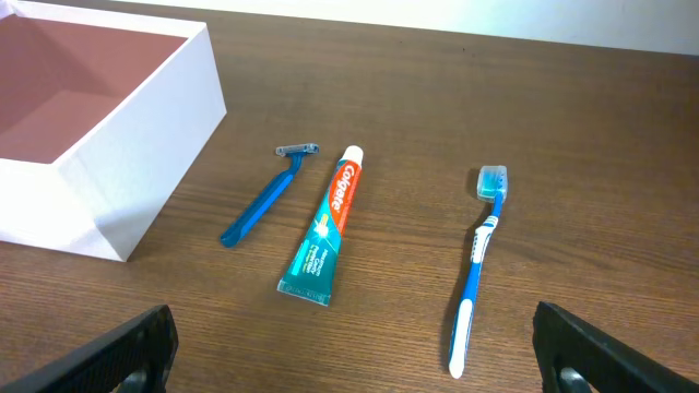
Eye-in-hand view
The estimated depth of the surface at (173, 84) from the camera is 269 mm.
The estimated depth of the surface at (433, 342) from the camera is 222 mm.
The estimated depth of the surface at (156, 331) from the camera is 86 mm.
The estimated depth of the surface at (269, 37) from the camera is 509 mm.
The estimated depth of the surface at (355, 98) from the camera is 408 mm.
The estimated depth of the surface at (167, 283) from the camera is 243 mm.
